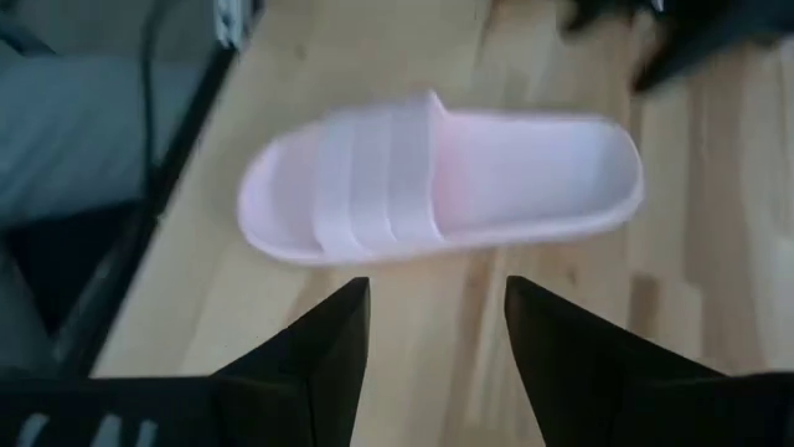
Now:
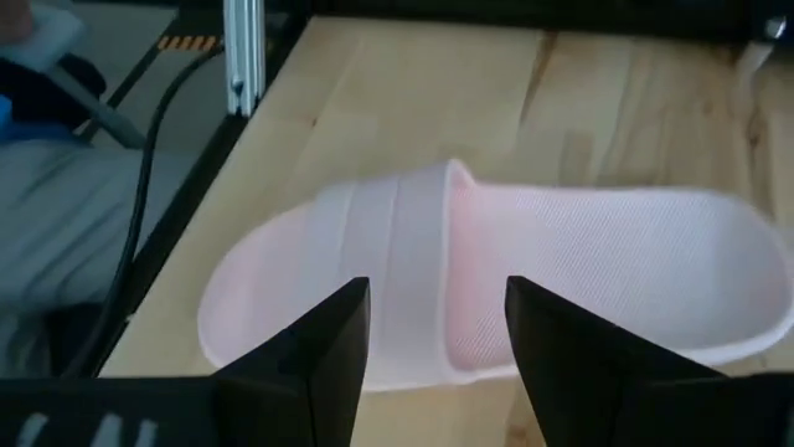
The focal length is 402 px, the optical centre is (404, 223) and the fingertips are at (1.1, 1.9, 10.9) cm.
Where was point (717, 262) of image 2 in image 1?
[600, 166]
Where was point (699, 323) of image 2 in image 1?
[583, 199]
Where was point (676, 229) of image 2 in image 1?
[578, 144]
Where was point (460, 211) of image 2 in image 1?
[439, 134]
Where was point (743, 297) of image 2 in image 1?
[611, 185]
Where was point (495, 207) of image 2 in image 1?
[462, 128]
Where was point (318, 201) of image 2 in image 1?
[326, 126]
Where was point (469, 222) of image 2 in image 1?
[444, 142]
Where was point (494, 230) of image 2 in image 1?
[461, 146]
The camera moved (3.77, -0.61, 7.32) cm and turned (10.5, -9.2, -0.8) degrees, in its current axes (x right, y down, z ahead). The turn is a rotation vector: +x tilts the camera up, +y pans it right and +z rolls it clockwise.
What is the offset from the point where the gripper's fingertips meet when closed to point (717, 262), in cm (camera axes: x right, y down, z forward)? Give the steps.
Same point in image 1: (600, 166)
Lens distortion: small
Corrected for the turn = (600, 166) rotated by (-10.5, 9.2, 0.8) degrees = (686, 242)
Parallax in x = 686 - 717 = -31 px
Pixels from centre = 686 - 404 = 282 px
Depth = (focal length * move right - pixels from centre * move ahead) / parallax = (402 * 3.77 - 282 * 7.32) / (-31) = (1515.54 - 2064.24) / (-31) = -548.7 / (-31) = 17.7 cm
Right of the camera: about 13.9 cm
Down from the camera: about 1.7 cm
Offset = (right, down, depth) - fingertips = (13.9, 1.7, 17.7) - (1.1, 1.9, 10.9) = (12.8, -0.2, 6.8) cm
Is that point where the fingertips would close? no
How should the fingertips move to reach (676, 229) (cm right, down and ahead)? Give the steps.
Same point in image 1: (578, 144)
Lens distortion: small
Corrected for the turn = (578, 144) rotated by (-10.5, 9.2, 0.8) degrees = (657, 218)
Parallax in x = 657 - 676 = -19 px
Pixels from centre = 657 - 404 = 253 px
Depth = (focal length * move right - pixels from centre * move ahead) / parallax = (402 * 3.77 - 253 * 7.32) / (-19) = (1515.54 - 1851.96) / (-19) = -336.42 / (-19) = 17.7 cm
Right of the camera = (x - centre x) * depth / focal length = (676 - 404) * 17.7 / 402 = 12.0 cm
Down from the camera = (y - centre y) * depth / focal length = (229 - 223) * 17.7 / 402 = 0.3 cm
Offset = (right, down, depth) - fingertips = (12.0, 0.3, 17.7) - (1.1, 1.9, 10.9) = (10.9, -1.6, 6.8) cm
Is that point where the fingertips would close? no
